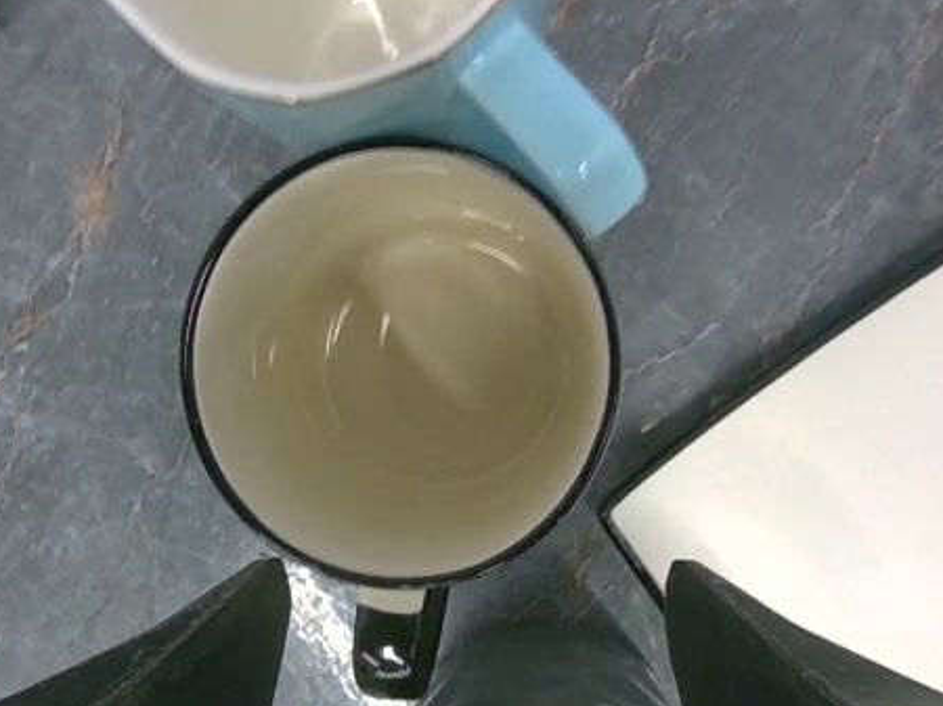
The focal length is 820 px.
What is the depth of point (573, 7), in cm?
23.0
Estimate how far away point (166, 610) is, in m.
0.263
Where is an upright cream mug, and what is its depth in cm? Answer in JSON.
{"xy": [401, 361], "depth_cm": 24.6}
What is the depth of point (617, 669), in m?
0.221
